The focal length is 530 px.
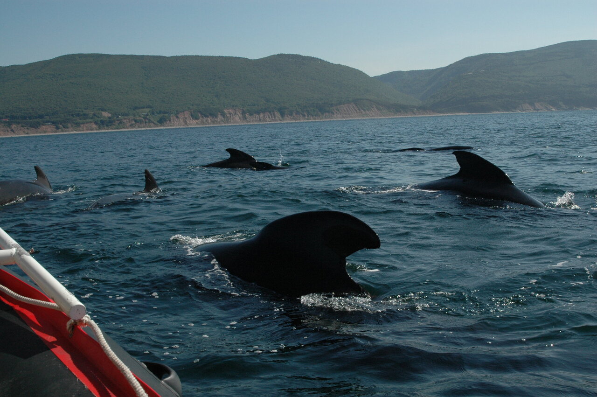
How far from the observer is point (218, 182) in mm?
19516

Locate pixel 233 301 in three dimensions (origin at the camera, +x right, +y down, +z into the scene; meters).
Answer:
(-0.78, 1.23, 6.40)

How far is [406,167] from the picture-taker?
22.7 metres

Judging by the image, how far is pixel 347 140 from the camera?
4828 cm

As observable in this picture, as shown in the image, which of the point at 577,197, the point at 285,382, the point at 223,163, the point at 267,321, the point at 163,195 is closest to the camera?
the point at 285,382

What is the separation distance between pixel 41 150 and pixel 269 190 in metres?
45.3

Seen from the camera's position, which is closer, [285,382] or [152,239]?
[285,382]

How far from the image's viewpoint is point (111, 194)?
15828 millimetres

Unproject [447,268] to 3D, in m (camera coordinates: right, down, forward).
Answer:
(2.23, 1.05, 7.98)

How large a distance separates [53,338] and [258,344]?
2.52 metres

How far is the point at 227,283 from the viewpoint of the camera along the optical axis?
6.81 meters

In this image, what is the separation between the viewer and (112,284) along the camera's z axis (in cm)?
750

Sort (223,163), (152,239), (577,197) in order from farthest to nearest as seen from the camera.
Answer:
(223,163) > (577,197) > (152,239)

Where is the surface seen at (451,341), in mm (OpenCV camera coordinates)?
(1504, 1410, 5262)

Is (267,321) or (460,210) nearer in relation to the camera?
(267,321)

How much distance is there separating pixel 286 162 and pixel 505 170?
10819 millimetres

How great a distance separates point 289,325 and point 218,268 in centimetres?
196

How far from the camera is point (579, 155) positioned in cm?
2491

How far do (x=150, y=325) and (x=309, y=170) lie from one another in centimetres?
1717

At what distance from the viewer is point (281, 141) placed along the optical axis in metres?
55.2

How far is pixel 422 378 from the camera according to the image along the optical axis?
179 inches

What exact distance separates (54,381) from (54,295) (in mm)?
466

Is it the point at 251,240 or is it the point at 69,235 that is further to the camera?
the point at 69,235
